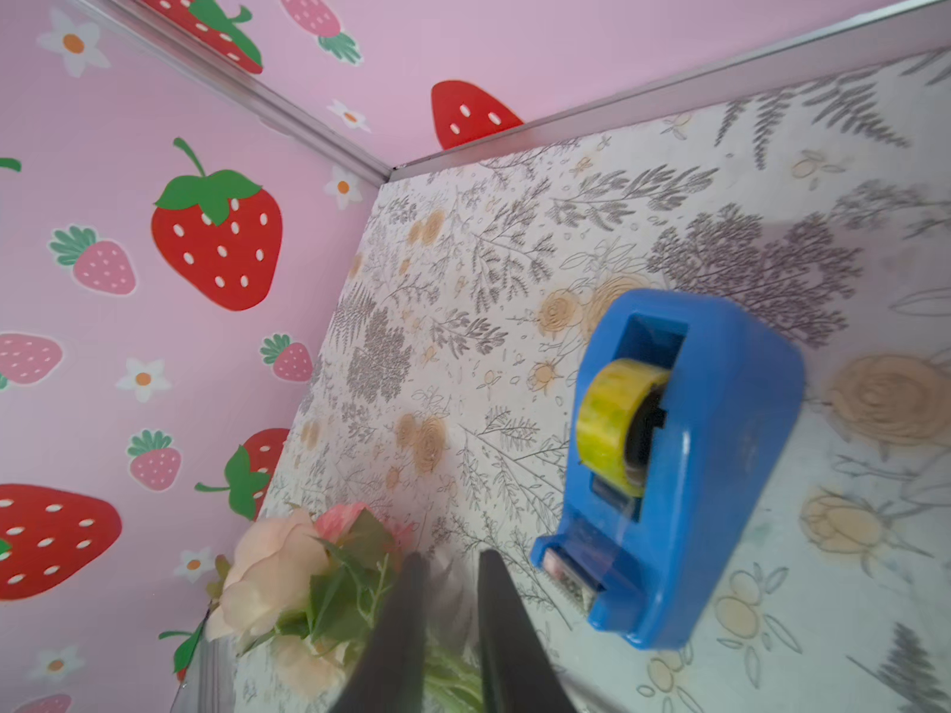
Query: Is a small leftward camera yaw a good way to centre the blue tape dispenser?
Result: no
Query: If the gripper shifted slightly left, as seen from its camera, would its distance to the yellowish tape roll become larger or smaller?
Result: larger
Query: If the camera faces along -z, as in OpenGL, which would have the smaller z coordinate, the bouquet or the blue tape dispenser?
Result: the bouquet
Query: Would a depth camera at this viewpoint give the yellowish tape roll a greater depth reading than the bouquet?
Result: no
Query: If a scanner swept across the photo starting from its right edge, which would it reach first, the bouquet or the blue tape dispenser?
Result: the blue tape dispenser
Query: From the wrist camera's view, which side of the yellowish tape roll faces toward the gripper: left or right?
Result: left
